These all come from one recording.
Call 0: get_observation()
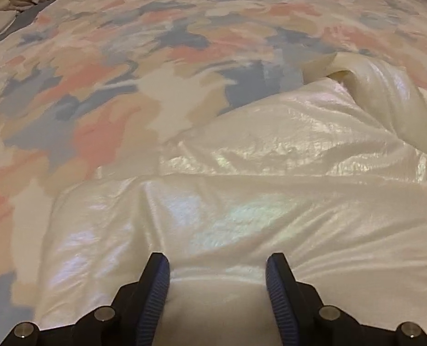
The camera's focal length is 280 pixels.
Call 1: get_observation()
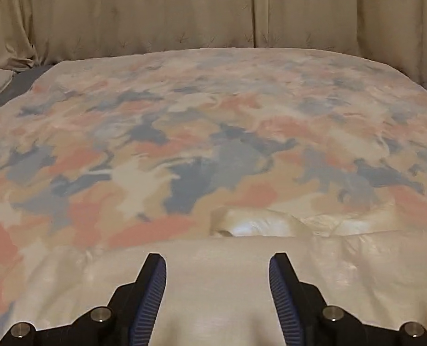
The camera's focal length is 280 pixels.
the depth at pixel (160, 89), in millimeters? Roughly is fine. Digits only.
799
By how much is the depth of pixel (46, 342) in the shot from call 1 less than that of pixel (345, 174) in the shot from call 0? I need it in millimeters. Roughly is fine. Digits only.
132
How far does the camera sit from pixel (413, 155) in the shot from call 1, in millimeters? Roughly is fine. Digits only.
524
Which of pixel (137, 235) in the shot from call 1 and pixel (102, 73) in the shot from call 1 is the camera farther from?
pixel (102, 73) in the shot from call 1
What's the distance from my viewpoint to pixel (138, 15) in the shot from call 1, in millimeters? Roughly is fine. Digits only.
1221
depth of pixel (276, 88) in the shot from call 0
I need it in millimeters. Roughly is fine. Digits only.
313
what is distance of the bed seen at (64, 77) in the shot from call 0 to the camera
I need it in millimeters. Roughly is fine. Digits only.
396
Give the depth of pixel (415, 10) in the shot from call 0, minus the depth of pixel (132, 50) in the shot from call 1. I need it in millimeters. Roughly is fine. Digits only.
-731
